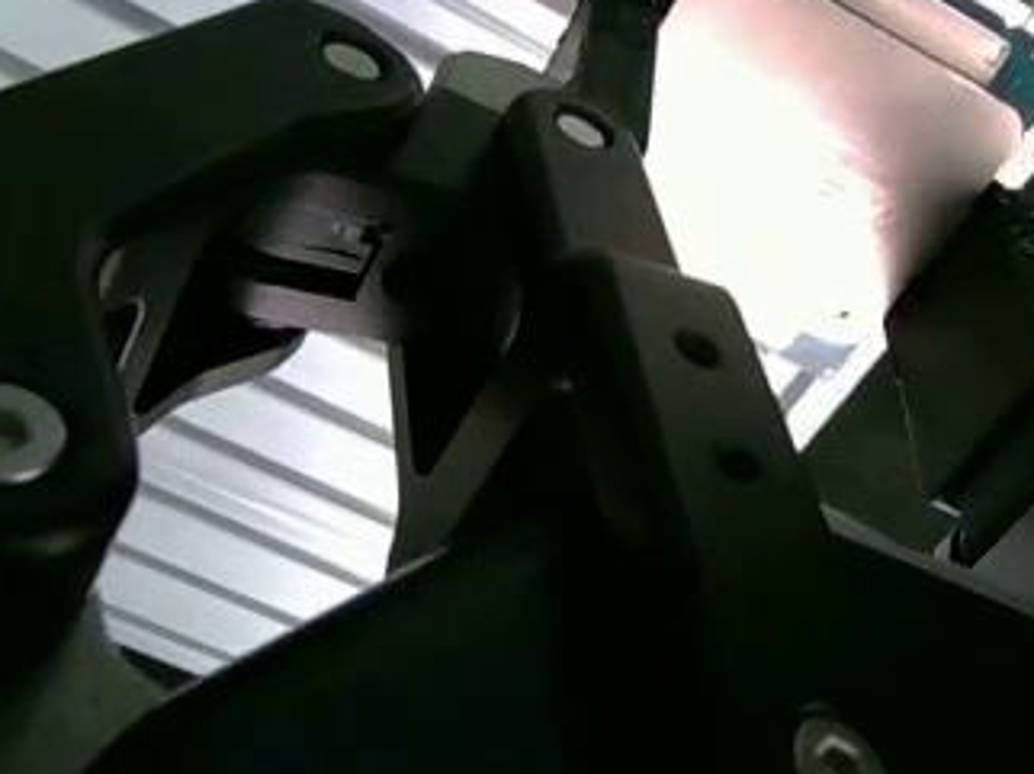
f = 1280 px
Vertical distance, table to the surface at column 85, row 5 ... 0.0cm.
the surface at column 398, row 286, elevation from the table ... 29.3cm.
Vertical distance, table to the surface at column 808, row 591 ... 32.9cm.
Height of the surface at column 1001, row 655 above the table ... 32.2cm.
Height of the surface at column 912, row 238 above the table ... 24.9cm.
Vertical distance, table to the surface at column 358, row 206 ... 29.4cm.
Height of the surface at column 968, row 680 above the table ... 32.5cm.
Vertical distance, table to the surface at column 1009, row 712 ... 32.7cm.
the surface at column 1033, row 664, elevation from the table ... 32.1cm.
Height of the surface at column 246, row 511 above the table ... 0.0cm.
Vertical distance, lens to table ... 37.9cm.
